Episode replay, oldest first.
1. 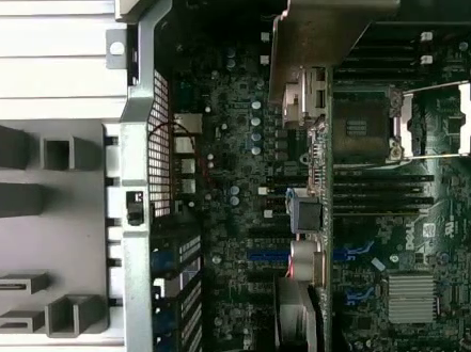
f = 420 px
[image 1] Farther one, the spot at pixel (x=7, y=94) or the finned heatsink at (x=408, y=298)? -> the spot at pixel (x=7, y=94)
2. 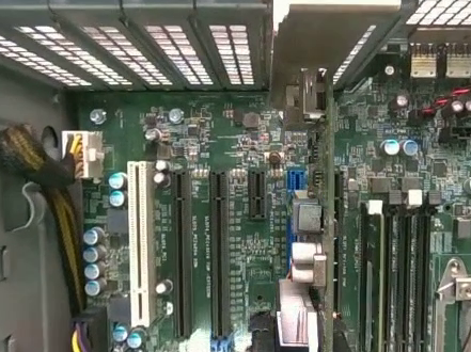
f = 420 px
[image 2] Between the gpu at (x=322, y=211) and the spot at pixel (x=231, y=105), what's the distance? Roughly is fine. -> approximately 12 cm
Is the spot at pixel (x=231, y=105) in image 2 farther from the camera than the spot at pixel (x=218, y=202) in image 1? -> no
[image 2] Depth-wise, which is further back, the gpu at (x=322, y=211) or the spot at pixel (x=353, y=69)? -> the spot at pixel (x=353, y=69)
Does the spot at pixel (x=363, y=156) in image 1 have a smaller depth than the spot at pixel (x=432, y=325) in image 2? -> no
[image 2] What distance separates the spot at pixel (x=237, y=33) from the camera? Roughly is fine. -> approximately 14 cm
